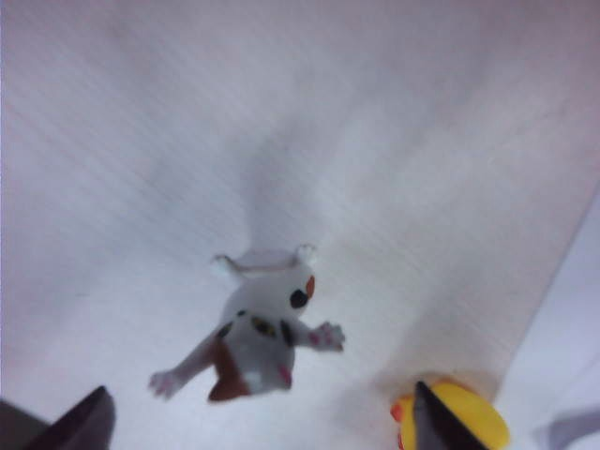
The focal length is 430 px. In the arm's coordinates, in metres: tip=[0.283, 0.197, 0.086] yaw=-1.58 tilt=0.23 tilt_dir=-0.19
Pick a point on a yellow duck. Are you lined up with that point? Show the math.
Yellow duck: pixel (473, 412)
Where the gripper would land: (265, 389)
Offset right in the picture ≈ 0.070 m
Offset up in the picture ≈ -0.044 m
Picture right, in the arm's axes = (cos(yaw), sin(yaw)) = (cos(-1.58), sin(-1.58)) = (-0.009, -1.000)
Picture up, in the arm's axes = (-sin(yaw), cos(yaw)) = (1.000, -0.009)
Move = offset right · picture right + offset up · picture up = 0.070 · (-0.009, -1.000) + (-0.044) · (1.000, -0.009) = (-0.045, -0.070) m
Goal = tip + move = (0.283, 0.197) + (-0.045, -0.070) = (0.238, 0.127) m
Length of the move = √((-0.045)² + (-0.070)²) = 0.083 m
Lined up (within 0.02 m)? 0.083 ≥ 0.02, so no
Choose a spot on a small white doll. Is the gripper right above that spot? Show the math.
Small white doll: pixel (248, 349)
Where the gripper would land: (265, 389)
Offset right in the picture ≈ -0.003 m
Offset up in the picture ≈ 0.009 m
Picture right, in the arm's axes = (cos(yaw), sin(yaw)) = (cos(-1.58), sin(-1.58)) = (-0.009, -1.000)
Picture up, in the arm's axes = (-sin(yaw), cos(yaw)) = (1.000, -0.009)
Move = offset right · picture right + offset up · picture up = -0.003 · (-0.009, -1.000) + 0.009 · (1.000, -0.009) = (0.009, 0.003) m
Goal = tip + move = (0.283, 0.197) + (0.009, 0.003) = (0.292, 0.200) m
Length of the move = √(0.009² + 0.003²) = 0.009 m
Lined up (within 0.02 m)? 0.009 < 0.02, so yes
